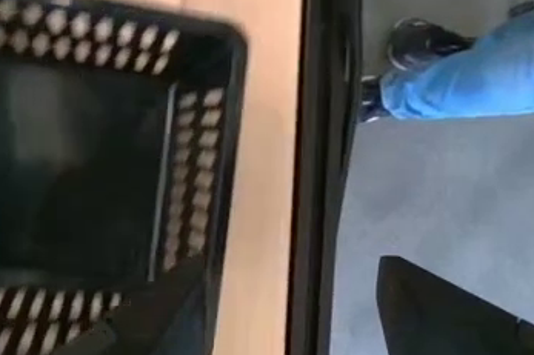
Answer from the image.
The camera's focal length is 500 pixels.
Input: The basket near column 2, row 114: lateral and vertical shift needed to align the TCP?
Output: 10.6 centimeters left, 2.0 centimeters up.
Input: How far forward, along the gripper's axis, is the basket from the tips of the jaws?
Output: 8.7 centimeters.
